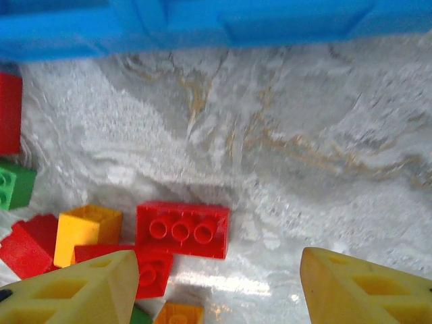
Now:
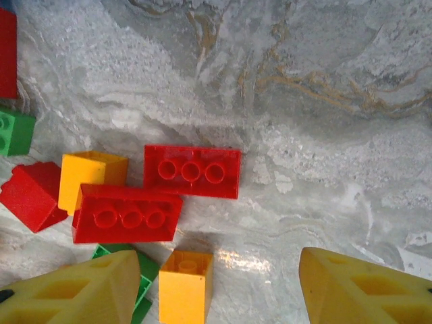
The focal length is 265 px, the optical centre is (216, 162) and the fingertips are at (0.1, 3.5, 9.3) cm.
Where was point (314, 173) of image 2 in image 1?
[300, 231]
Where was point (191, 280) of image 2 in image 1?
out of view
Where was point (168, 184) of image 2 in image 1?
[159, 241]
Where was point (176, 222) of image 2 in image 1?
[167, 279]
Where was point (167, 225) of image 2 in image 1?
[158, 282]
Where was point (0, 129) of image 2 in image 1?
[2, 185]
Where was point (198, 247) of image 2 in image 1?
[189, 300]
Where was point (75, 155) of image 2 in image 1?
[71, 214]
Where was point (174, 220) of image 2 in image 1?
[165, 277]
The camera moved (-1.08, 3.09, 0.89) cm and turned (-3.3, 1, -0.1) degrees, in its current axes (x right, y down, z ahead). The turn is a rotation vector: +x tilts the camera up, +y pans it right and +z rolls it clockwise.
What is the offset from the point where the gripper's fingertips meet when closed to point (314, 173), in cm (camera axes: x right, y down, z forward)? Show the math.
Same point in image 1: (300, 231)
Lens distortion: small
With the camera's turn undone = (300, 231) rotated by (3.3, -1, 0.1) degrees = (294, 215)
Parallax in y = 215 - 173 = 42 px
Pixels from centre = 215 - 162 = 53 px
Depth = (focal length * move down - pixels from centre * move ahead) / parallax = (265 * 3.09 - 53 * 0.89) / 42 = (818.85 - 47.17) / 42 = 771.68 / 42 = 18.4 cm
Right of the camera = (x - centre x) * depth / focal length = (314 - 216) * 18.4 / 265 = 6.8 cm
Down from the camera = (y - centre y) * depth / focal length = (173 - 162) * 18.4 / 265 = 0.8 cm
Offset = (right, down, depth) - fingertips = (6.8, 0.8, 18.4) - (0.1, 3.5, 9.3) = (6.7, -2.7, 9.1) cm
Between the fingers? no
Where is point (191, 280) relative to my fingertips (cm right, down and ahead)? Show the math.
Same point in image 1: out of view, so can't triangulate
Depth: about 17.1 cm
Right of the camera = (x - centre x) * depth / focal length = (191 - 216) * 17.1 / 265 = -1.6 cm
Down from the camera = (y - centre y) * depth / focal length = (280 - 162) * 17.1 / 265 = 7.6 cm
Offset = (right, down, depth) - fingertips = (-1.6, 7.6, 17.1) - (0.1, 3.5, 9.3) = (-1.7, 4.1, 7.8) cm
Between the fingers? no
